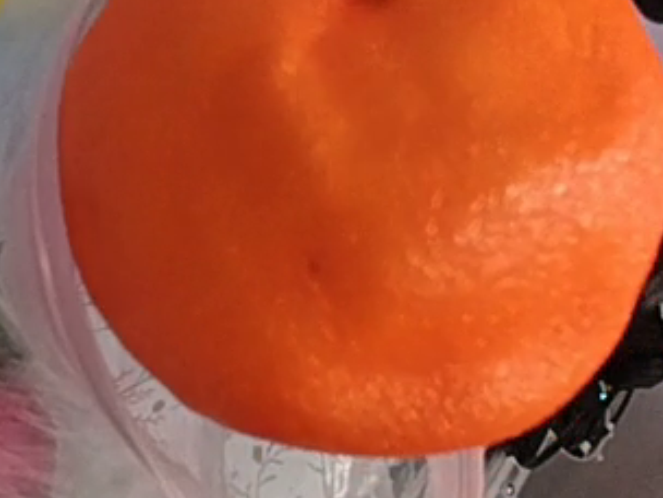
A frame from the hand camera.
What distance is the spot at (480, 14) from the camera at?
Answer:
2.6 inches
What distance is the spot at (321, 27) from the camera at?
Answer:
2.5 inches
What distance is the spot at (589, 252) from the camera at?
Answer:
2.7 inches
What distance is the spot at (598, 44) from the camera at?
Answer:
2.6 inches
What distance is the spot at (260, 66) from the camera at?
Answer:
2.5 inches
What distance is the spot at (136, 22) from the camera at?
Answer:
2.7 inches
